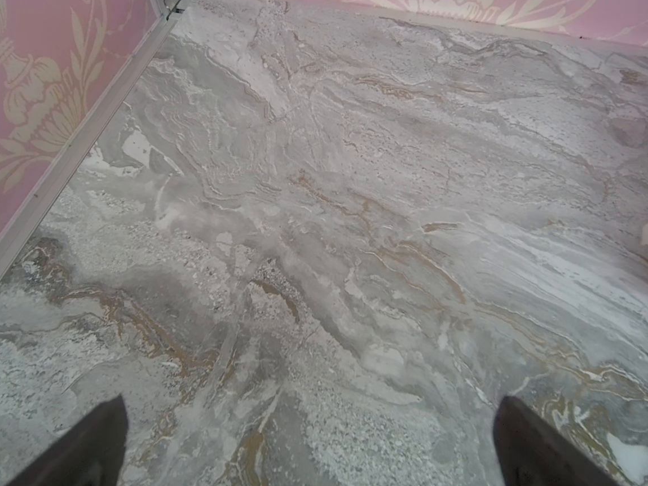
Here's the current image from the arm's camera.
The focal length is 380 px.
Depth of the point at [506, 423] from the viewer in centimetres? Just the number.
9.6

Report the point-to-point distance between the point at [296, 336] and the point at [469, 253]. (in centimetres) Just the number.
12.4

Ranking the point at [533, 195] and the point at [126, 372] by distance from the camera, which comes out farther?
point at [533, 195]

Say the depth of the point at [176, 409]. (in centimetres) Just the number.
21.7

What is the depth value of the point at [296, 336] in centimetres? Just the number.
23.4

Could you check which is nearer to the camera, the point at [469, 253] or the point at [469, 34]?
point at [469, 253]

